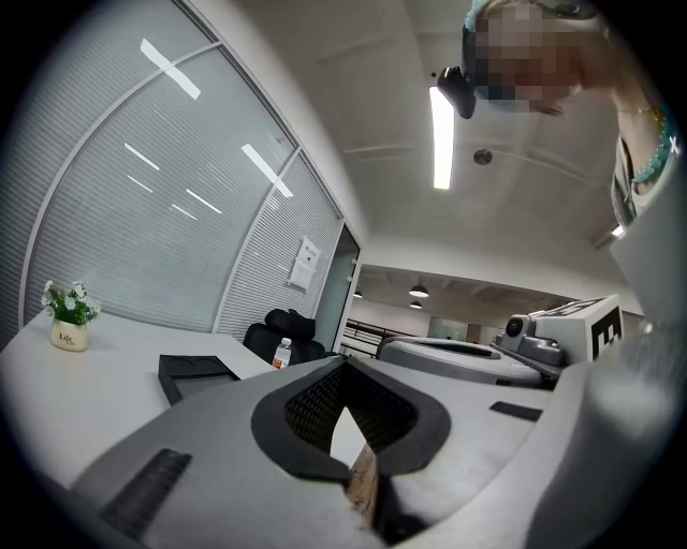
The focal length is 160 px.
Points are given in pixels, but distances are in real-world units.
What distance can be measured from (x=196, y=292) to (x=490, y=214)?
410.9 centimetres

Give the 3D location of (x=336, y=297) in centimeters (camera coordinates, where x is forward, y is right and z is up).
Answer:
(288.7, -13.9, -39.1)

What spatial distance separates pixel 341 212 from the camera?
6.925 feet

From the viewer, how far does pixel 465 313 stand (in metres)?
4.956

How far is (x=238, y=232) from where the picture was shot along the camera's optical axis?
3.189ft

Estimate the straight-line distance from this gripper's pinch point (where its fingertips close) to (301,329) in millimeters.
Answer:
1012

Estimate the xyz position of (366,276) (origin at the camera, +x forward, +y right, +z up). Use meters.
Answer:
(5.486, 0.761, -0.009)

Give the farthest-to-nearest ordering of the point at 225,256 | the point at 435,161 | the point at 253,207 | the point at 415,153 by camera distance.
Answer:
the point at 415,153
the point at 435,161
the point at 253,207
the point at 225,256

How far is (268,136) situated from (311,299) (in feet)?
5.410

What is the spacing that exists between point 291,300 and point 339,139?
6.966 ft

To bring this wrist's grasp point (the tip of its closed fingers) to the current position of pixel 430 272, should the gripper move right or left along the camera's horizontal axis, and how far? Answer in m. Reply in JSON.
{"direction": "right", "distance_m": 1.481}

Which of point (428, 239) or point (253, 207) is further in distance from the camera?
point (428, 239)

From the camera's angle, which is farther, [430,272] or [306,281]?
[430,272]

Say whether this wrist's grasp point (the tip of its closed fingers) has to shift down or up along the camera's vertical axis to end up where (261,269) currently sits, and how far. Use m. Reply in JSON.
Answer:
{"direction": "up", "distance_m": 0.102}

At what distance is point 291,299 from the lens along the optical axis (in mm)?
1554

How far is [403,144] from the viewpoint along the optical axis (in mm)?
1711

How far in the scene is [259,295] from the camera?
47.23 inches

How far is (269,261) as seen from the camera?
1.256 meters

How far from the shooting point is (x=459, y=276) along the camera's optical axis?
2393mm

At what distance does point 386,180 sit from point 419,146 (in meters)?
0.936

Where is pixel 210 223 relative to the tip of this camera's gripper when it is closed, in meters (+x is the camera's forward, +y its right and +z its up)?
(0.684, -0.812, 0.370)

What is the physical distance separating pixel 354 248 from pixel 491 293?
494.3 cm

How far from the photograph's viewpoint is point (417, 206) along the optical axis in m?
2.976

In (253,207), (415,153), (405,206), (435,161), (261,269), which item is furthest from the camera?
(405,206)

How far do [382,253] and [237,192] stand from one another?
2.556 m

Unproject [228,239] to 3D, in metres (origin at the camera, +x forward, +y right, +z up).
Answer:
(0.914, -0.756, 0.237)
